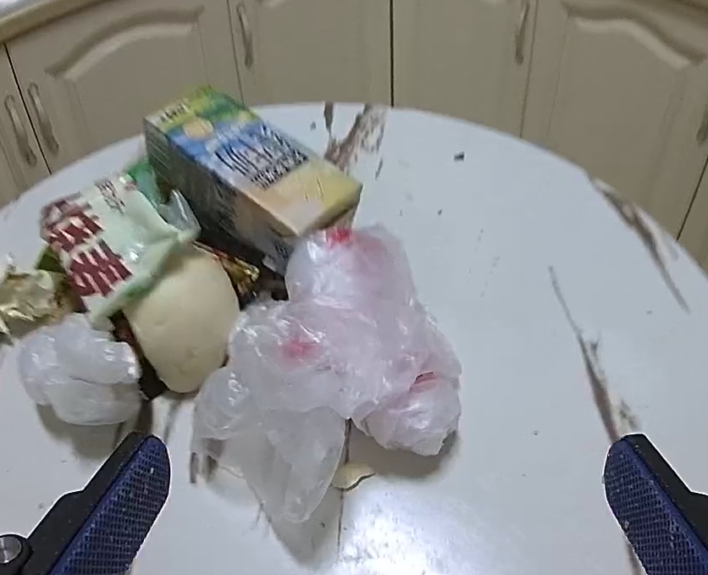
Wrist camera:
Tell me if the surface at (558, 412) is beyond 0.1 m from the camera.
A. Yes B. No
A.
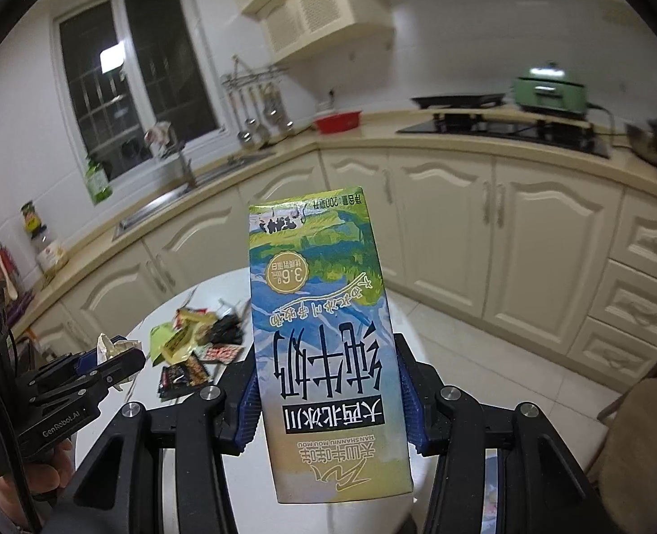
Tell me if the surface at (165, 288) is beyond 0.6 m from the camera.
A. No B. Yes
B.
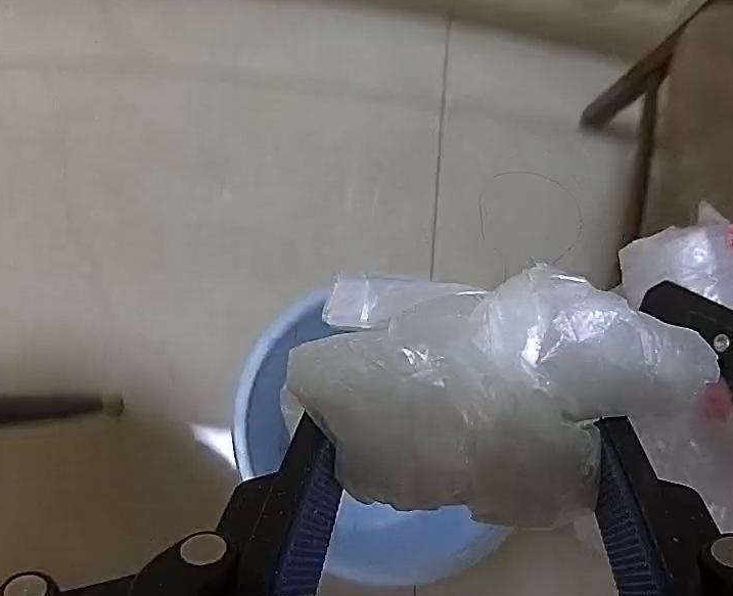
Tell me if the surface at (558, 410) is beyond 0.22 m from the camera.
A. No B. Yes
A.
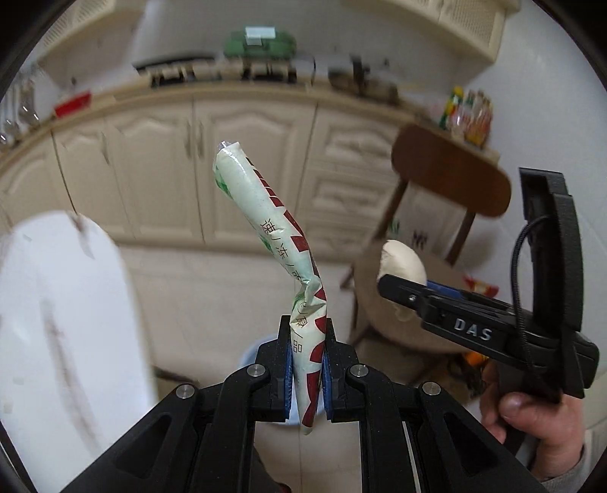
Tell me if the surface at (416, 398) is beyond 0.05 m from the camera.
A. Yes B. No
A.
